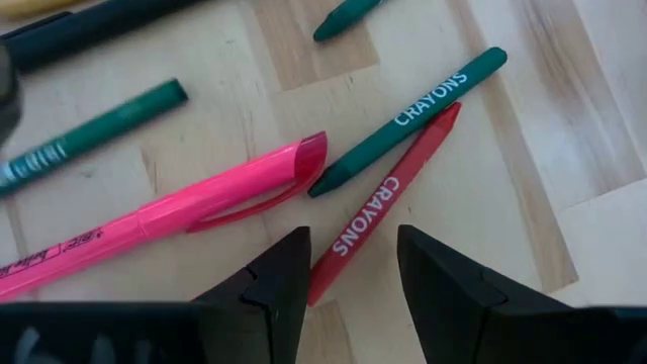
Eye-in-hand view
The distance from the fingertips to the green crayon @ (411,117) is 4.7 centimetres.
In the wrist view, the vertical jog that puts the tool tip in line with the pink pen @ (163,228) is 0.9 centimetres up.
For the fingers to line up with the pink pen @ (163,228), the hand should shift 6.0 centimetres to the left.
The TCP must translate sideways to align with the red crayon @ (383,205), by 0.9 centimetres to the right.
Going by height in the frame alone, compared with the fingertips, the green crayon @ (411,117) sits higher.
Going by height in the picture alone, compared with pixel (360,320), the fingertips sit higher.
